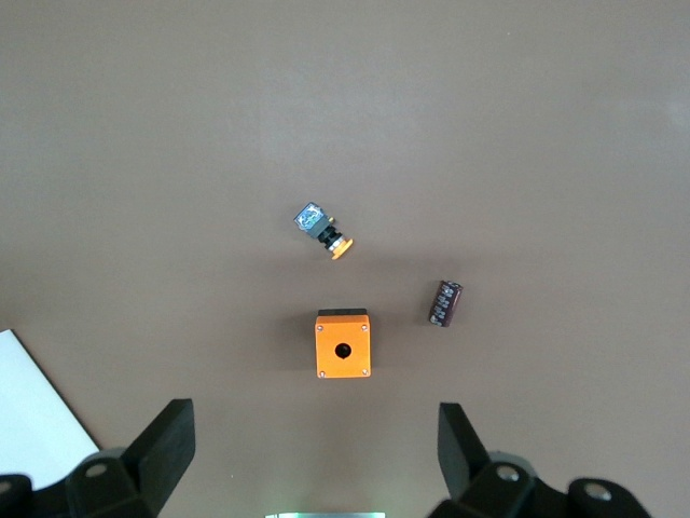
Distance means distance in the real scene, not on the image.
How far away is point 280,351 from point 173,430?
500 millimetres

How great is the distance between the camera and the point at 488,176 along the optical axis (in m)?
0.573

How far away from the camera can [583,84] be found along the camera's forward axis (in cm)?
54.9

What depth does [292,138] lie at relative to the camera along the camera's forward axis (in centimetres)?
56.0

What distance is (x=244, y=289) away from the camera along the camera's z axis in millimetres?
603

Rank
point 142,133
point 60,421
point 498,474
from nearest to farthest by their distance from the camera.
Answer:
point 498,474
point 142,133
point 60,421

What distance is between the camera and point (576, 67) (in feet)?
1.788

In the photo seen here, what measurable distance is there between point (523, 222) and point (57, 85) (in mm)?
655

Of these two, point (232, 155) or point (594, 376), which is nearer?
point (232, 155)

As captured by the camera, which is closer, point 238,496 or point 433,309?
point 433,309

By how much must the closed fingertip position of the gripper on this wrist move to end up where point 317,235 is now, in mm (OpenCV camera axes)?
(-30, -93, 396)

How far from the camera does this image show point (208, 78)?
0.544 m

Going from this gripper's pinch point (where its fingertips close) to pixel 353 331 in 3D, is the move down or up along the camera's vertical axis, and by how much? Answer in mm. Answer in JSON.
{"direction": "down", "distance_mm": 34}

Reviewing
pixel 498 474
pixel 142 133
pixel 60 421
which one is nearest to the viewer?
pixel 498 474

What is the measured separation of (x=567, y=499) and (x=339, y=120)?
522mm

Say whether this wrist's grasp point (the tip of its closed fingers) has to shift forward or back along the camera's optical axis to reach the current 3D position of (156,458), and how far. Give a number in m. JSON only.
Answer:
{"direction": "back", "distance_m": 0.043}

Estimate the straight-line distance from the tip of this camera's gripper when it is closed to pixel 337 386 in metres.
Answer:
0.489

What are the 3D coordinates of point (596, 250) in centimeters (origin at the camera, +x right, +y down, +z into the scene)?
(35.8, -1.4, 59.6)

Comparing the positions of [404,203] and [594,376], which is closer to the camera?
[404,203]

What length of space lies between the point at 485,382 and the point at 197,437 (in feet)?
1.495

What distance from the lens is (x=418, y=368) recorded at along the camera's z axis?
631mm

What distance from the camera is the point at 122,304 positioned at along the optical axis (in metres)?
0.605

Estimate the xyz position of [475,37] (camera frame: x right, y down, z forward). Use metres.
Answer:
(0.166, -0.289, 0.536)

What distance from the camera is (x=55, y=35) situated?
20.92 inches

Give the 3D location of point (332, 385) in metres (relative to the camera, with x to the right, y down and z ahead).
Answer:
(-0.023, 0.190, 0.635)

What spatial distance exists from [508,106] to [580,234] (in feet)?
0.686

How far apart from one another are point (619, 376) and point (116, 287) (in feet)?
2.511
